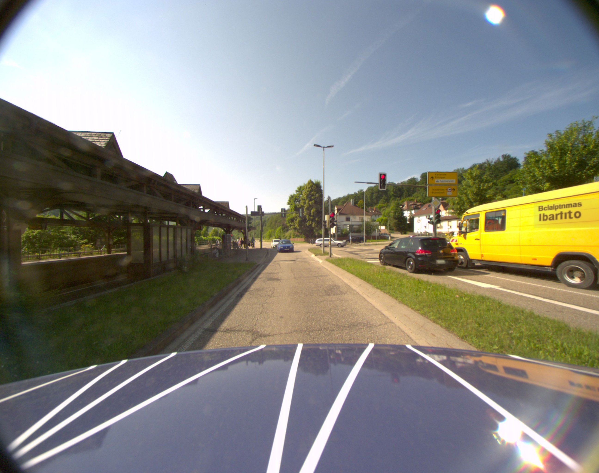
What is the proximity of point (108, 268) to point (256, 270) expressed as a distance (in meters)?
10.9

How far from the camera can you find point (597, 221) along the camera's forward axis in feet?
16.9

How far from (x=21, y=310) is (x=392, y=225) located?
85772 mm

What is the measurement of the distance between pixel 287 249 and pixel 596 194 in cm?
1965

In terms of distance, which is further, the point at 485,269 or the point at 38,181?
the point at 485,269

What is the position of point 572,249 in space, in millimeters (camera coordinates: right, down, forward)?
(7213, 281, 5590)

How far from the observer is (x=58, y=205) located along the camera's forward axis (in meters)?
6.30

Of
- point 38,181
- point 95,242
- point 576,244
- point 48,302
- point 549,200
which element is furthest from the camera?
point 95,242

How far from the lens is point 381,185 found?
16269mm

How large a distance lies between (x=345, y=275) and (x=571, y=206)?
6548 millimetres

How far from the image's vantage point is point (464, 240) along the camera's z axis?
29.7 feet

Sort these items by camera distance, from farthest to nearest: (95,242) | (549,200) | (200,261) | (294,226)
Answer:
(294,226) → (95,242) → (200,261) → (549,200)

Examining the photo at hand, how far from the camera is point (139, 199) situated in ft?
23.2

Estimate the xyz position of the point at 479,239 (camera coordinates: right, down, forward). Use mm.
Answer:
(7071, 42, 8305)

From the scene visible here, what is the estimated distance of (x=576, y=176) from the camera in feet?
42.0

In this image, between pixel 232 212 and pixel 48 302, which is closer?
pixel 48 302

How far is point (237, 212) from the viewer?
25.7 m

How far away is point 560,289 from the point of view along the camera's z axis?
5.97 m

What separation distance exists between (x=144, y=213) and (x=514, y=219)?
13787 mm

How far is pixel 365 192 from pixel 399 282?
31128 mm

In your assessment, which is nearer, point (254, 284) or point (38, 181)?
point (38, 181)

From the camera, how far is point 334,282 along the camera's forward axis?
7722mm

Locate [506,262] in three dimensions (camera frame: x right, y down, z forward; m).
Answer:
(7.15, 0.84, 7.32)
